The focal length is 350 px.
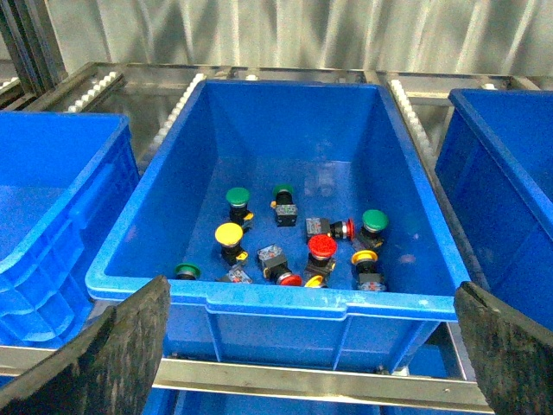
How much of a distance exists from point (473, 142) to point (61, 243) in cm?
61.7

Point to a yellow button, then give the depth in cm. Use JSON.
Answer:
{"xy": [229, 234], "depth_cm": 51.5}

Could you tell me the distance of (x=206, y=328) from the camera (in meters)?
0.358

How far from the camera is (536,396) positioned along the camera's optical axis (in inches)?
2.84

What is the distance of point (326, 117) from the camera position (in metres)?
0.711

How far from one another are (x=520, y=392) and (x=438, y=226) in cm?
31.5

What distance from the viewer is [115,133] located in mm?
521

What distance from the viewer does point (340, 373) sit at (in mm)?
377

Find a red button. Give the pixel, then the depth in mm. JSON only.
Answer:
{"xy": [321, 247], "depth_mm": 488}

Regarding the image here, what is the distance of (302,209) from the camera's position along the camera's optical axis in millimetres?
642

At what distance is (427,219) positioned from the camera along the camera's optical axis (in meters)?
0.383

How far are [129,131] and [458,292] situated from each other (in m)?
0.561

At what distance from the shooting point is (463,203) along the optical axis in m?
0.588

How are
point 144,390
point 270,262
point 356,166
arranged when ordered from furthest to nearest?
point 356,166, point 270,262, point 144,390

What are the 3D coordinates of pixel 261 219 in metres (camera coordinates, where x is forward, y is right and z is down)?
(0.618, -0.026, 0.013)

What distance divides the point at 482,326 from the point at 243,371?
345 mm

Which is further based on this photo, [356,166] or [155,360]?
[356,166]

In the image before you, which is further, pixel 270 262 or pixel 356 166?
pixel 356 166

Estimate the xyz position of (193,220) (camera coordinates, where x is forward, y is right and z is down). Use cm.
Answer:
(59.5, -14.1, 1.5)
